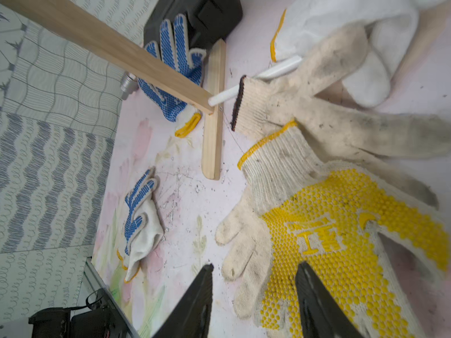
Q1. In the image, which direction should the yellow-dotted glove at [326, 207] be nudged to increase its distance from the blue-dotted glove at [146, 184], left or right?
A1. right

Q2. With the picture turned half a revolution, where would the gripper lie relative to the blue-dotted glove at [146, 184], left or right?
A2. left

Q3. Suppose a cable pulls the blue-dotted glove at [146, 184] and the yellow-dotted glove at [326, 207] toward the lens at the same speed. Does the yellow-dotted glove at [326, 207] arrive first?
A3. yes

Q4. Suppose another picture is butted against this photo's left edge. Is the yellow-dotted glove at [326, 207] nearer that shared border than the opposite edge?
A4. no

